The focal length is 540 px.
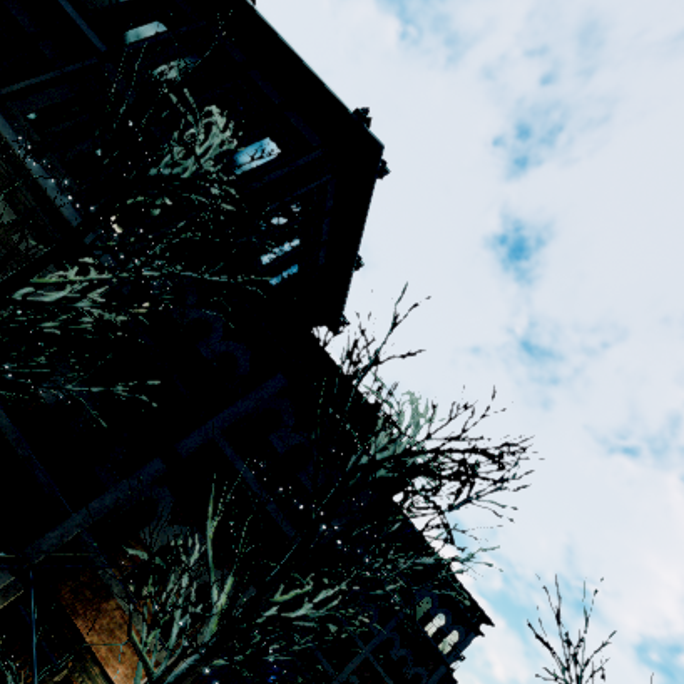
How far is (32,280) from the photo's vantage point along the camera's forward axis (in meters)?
7.95

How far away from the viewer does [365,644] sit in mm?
24824

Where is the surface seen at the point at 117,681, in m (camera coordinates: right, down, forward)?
(-3.61, 5.63, 9.61)

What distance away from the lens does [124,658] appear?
974 cm

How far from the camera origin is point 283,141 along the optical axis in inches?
543

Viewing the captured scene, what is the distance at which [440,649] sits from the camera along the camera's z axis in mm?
25091

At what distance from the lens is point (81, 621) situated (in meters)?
9.91

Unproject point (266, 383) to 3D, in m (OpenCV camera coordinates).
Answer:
(-1.47, 0.86, 11.57)

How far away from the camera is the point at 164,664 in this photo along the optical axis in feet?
25.6

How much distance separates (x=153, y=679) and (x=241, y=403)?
537 centimetres

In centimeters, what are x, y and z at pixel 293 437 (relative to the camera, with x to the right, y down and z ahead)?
(-89, 195, 1135)

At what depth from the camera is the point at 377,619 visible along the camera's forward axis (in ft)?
82.8

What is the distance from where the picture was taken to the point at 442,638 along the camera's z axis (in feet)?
82.5
